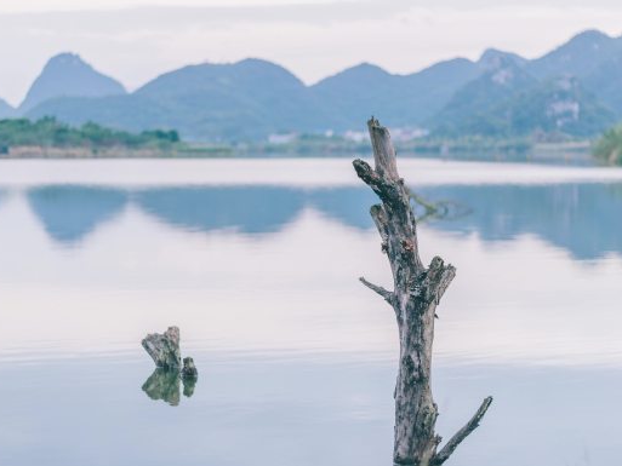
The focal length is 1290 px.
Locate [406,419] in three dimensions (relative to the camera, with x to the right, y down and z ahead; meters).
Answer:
(1.04, 2.02, 13.99)

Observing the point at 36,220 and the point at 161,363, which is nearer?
the point at 161,363

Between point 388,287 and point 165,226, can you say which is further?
point 165,226

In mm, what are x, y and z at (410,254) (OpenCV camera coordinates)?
(1033, 227, 13410)

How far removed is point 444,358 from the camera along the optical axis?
2165 centimetres

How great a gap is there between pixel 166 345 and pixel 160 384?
79 cm

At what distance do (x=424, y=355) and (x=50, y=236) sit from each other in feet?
126

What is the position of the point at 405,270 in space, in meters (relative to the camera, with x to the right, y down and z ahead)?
(0.99, 0.39, 13.50)

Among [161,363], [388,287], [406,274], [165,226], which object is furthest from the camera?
[165,226]

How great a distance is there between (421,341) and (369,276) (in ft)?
72.9

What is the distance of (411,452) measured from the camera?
46.5 feet

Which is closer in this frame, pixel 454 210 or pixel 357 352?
pixel 357 352

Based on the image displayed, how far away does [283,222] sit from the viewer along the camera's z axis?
5727 cm

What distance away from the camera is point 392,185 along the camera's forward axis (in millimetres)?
13132

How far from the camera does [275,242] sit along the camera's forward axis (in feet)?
152

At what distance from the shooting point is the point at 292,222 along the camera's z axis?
57.1 m

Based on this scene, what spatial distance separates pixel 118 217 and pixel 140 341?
123ft

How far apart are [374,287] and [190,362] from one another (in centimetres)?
730

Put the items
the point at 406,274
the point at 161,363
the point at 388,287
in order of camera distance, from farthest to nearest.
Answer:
the point at 388,287, the point at 161,363, the point at 406,274

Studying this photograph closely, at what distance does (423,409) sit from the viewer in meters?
13.8

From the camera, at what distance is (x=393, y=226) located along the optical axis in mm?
13500

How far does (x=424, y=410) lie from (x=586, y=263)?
83.8 ft

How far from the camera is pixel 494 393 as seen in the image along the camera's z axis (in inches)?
753
